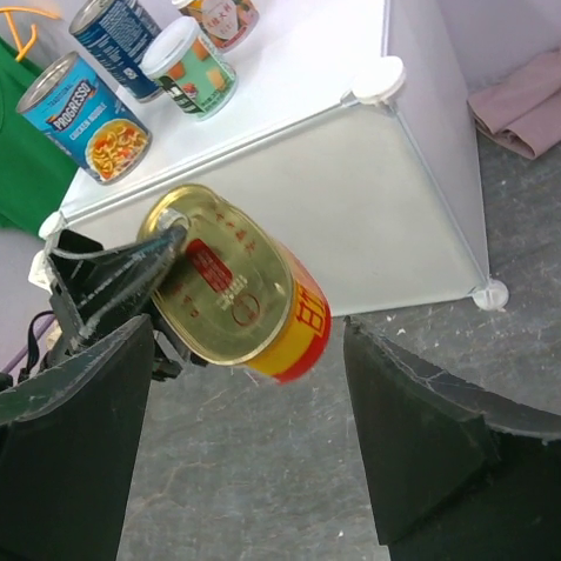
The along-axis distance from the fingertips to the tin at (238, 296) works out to 5.8 cm.
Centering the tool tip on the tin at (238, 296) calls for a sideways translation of 0.5 cm to the left.
